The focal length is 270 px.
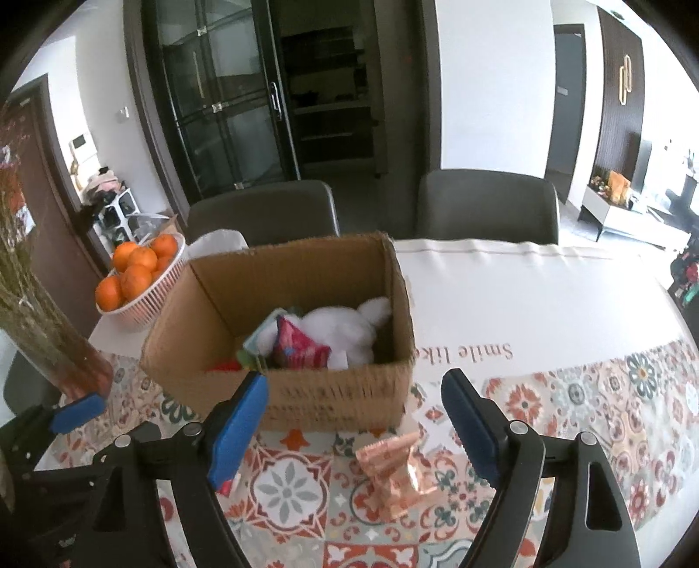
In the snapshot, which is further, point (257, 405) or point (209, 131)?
point (209, 131)

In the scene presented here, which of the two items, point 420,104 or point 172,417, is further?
point 420,104

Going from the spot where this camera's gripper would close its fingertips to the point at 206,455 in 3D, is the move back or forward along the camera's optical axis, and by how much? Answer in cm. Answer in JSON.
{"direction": "back", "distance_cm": 6.6}

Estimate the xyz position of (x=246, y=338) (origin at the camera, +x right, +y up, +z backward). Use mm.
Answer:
(-157, -55, -370)

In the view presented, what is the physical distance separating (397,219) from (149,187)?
163.1 centimetres

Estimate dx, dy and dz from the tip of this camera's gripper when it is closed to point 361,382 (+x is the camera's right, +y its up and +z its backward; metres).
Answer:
(0.004, -0.018, -0.045)

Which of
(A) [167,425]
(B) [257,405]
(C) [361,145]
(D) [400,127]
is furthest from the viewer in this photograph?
(C) [361,145]

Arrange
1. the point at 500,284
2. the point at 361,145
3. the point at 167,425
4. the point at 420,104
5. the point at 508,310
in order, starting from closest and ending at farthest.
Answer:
1. the point at 167,425
2. the point at 508,310
3. the point at 500,284
4. the point at 420,104
5. the point at 361,145

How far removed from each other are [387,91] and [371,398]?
4.722 feet

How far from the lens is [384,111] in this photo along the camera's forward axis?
3.792ft

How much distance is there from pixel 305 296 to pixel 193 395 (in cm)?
17.0

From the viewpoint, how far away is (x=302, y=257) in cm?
27.7

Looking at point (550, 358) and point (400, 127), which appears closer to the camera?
point (550, 358)

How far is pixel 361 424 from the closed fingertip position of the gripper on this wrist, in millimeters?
149

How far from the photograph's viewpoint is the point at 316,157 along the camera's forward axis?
2.809 metres

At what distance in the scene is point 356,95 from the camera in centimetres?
239.6

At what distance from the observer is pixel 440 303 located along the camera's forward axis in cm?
39.2

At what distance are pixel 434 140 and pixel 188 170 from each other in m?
1.383

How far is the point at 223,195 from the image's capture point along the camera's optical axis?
0.523 metres

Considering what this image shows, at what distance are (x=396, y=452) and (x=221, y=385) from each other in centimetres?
16.9

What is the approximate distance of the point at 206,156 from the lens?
1225 mm

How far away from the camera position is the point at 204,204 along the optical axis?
52.6 centimetres

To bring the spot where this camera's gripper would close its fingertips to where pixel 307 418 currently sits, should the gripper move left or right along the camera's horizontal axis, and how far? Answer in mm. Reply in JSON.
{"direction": "left", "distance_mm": 45}

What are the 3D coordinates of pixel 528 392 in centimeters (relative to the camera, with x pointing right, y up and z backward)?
(22.2, -11.5, -27.4)

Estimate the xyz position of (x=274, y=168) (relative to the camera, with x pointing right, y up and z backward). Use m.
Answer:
(-0.431, 0.721, -1.301)

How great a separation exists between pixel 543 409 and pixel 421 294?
0.249 metres

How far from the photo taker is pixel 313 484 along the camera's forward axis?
0.772 ft
